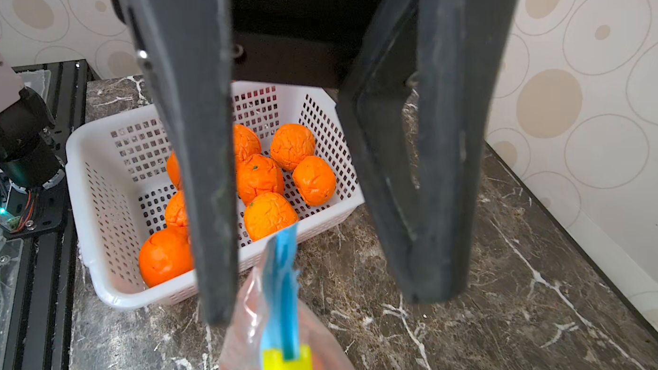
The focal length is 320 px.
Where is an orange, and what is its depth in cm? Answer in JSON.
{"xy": [292, 145], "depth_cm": 46.9}
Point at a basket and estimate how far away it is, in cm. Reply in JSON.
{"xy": [120, 150], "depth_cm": 43.9}
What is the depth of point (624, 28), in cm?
42.3
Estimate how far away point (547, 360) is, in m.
0.39
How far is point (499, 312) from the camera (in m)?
0.42
